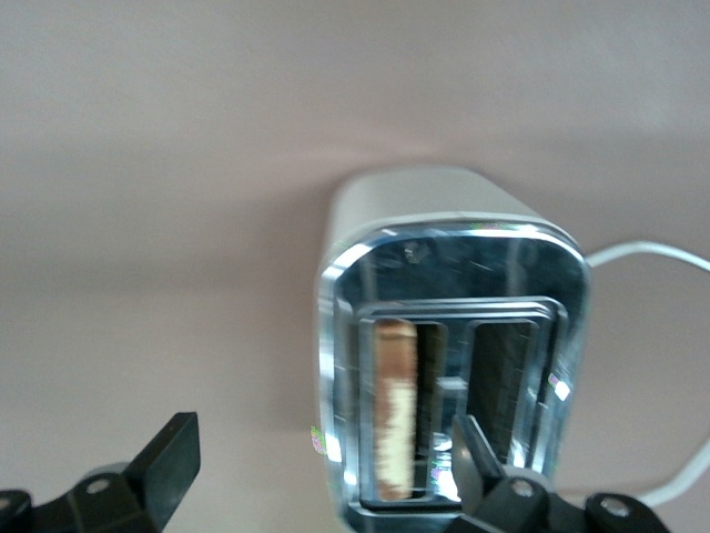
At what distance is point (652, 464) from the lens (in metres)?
0.524

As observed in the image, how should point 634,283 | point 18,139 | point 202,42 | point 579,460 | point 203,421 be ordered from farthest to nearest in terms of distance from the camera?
1. point 579,460
2. point 203,421
3. point 634,283
4. point 18,139
5. point 202,42

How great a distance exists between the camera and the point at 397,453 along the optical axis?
27.4 cm

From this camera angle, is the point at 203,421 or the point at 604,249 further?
the point at 203,421

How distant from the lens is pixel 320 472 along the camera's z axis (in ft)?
1.708

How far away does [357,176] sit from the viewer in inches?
15.02

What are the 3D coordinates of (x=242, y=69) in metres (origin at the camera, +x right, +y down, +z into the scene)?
(-0.094, -0.162, 0.349)

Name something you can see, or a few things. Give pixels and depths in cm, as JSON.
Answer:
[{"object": "bread", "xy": [393, 405], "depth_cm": 25.8}]

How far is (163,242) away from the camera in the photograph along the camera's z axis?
404 mm

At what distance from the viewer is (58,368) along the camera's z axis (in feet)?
1.491

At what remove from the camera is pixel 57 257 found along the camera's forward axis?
0.407 metres

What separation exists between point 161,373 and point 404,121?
1.179 ft

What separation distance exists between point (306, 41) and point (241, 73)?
60 millimetres

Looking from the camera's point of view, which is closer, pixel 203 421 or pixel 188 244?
pixel 188 244

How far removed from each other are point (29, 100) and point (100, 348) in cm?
24.2

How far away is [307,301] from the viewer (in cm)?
43.1

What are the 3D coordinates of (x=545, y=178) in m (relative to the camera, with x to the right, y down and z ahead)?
(0.170, -0.082, 0.389)

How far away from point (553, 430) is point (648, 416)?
0.320 metres
